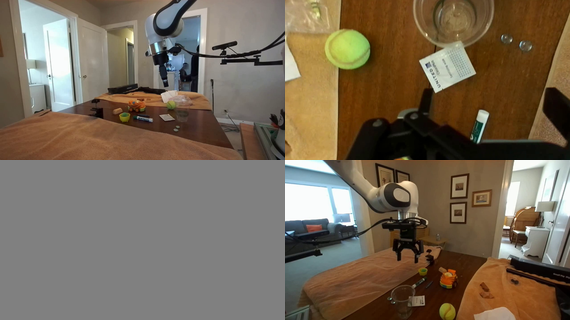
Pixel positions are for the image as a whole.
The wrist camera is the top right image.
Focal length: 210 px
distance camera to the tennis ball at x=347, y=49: 31.5 cm
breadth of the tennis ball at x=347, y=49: 7.0 cm
